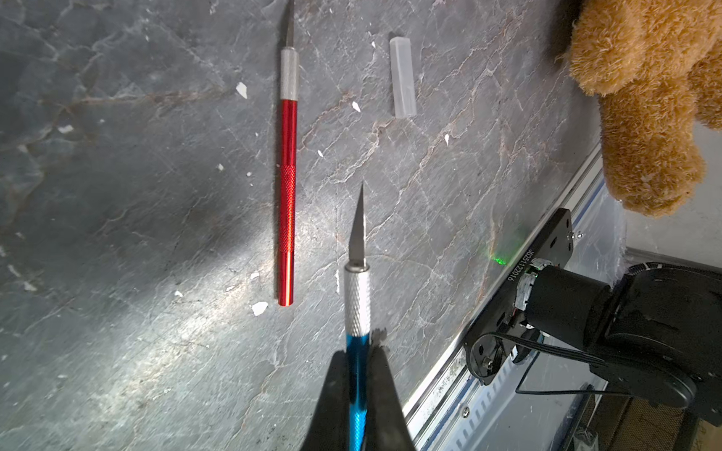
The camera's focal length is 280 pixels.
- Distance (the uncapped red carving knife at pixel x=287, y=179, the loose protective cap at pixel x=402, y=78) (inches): 3
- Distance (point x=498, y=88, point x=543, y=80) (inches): 3
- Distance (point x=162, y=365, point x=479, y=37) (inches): 10
